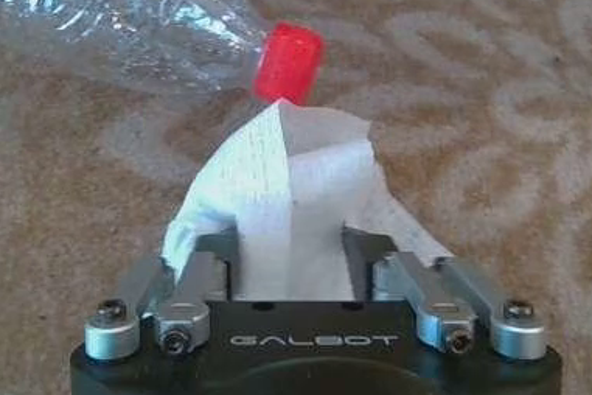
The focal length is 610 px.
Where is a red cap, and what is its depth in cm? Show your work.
Pixel: (292, 56)
Edge pixels: (263, 57), (315, 73)
Size in the image = √((315 - 263)² + (73 - 57)²) = 54 px
Physical size ≈ 2.1 cm
Depth = focal length · physical size / size in the image = 610 · 2.1 / 54 = 23.7 cm
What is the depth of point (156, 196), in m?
0.245
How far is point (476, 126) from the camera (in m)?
0.269
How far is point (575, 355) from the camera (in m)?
0.220
